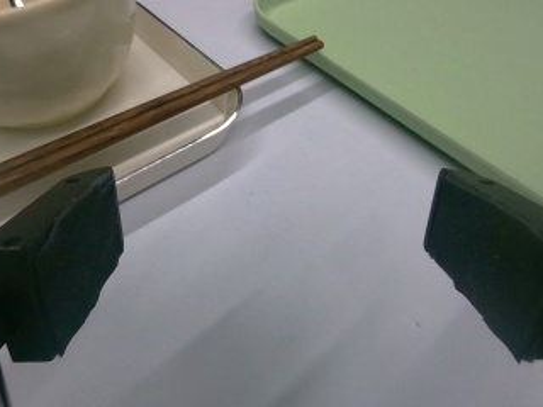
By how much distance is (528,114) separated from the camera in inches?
8.15

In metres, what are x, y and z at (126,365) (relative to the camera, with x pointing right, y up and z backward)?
(-0.048, -0.054, -0.119)

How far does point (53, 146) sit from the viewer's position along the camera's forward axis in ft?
0.449

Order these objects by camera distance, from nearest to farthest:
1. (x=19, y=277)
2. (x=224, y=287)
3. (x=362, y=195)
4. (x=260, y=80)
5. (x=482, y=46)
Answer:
(x=19, y=277), (x=224, y=287), (x=362, y=195), (x=260, y=80), (x=482, y=46)

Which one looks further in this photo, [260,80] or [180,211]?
[260,80]

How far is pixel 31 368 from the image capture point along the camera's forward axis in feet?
0.380

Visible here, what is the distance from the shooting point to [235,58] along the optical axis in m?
0.232

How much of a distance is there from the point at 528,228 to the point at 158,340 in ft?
0.362

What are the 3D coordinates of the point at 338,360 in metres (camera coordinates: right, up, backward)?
(0.022, -0.053, -0.125)

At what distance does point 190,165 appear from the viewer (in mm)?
174

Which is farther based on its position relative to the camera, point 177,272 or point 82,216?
point 177,272

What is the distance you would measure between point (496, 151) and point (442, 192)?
117 mm

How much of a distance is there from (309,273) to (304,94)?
114 mm

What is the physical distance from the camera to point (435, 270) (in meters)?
0.148

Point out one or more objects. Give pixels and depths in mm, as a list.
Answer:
- bowl [11, 58]: 124 mm

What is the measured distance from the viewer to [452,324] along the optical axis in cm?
13.4

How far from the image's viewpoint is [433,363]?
0.413ft

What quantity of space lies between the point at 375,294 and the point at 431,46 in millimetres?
188
